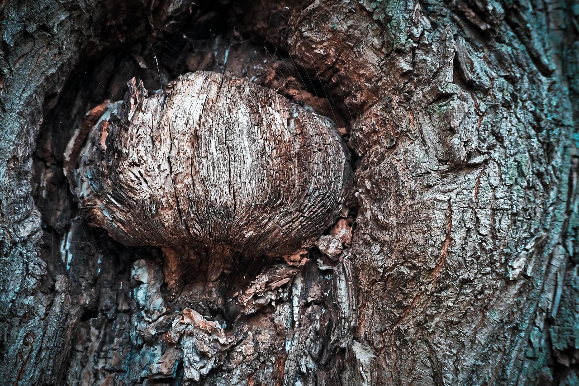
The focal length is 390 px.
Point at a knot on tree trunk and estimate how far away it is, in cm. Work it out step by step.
Position in the image: (211, 166)
Opposite edges: (68, 157), (350, 175)
Size in pixels = sqrt((350 - 68)^2 + (175 - 157)^2) = 283 px
Physical size ≈ 19.0 cm
Distance from the camera = focal length * physical size / size in pixels = 390 * 19.0 / 283 = 26.2 cm
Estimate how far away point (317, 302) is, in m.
0.265
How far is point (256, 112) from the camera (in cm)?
26.9
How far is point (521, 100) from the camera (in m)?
0.222
